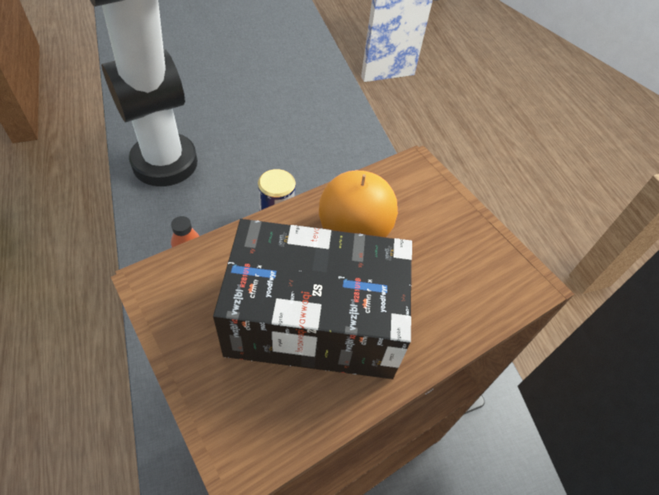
1. How far is the spot at pixel (307, 214) located from the box at (315, 299)?
136 millimetres
2. By how much does the camera's distance to the spot at pixel (307, 214) exceed its distance to the box at (315, 299)?
120 millimetres
3. From this vantage point, how far off is the spot at pixel (400, 314)?
311 millimetres
4. Hey, which is nearer the camera, the spot at pixel (292, 385) or the spot at pixel (194, 162)?
The spot at pixel (292, 385)
5. What distance is the spot at pixel (134, 90) from the camera at?
842 millimetres
6. How far back from the lens is the spot at pixel (234, 444)?
319 millimetres
7. Guess how far the spot at pixel (126, 304) is from the lens.
370 millimetres
